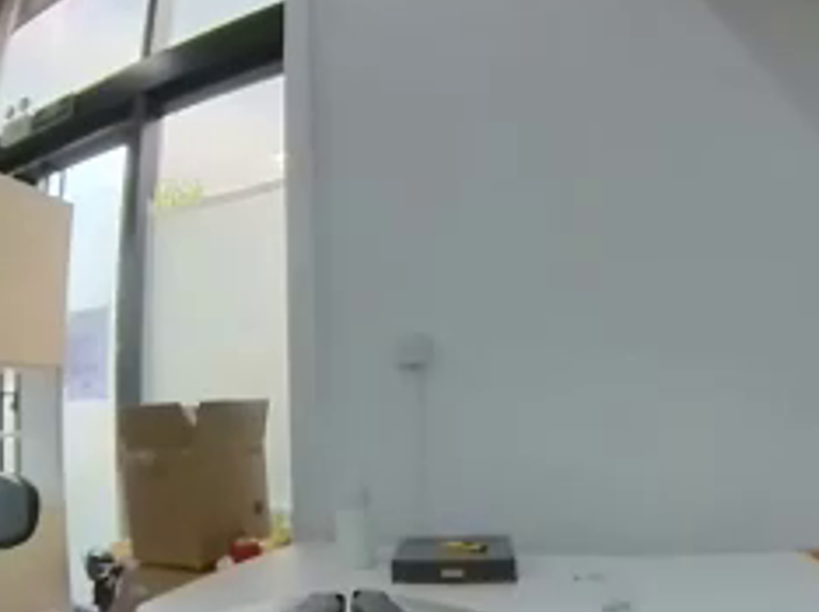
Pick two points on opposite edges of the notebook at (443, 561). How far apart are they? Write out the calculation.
True size ≈ 23.7 cm
Endpoints: (390, 561), (516, 561)
Size in pixels = 516 - 390 = 126 px
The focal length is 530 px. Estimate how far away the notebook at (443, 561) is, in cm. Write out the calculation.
Depth = focal length · true size / size in pixels = 530 · 23.7 / 126 = 99.7 cm
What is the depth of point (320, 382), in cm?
146.8
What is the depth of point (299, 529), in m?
1.423
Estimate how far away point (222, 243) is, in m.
2.079
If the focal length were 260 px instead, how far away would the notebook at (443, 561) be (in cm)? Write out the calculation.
Depth = focal length · true size / size in pixels = 260 · 23.7 / 126 = 48.9 cm
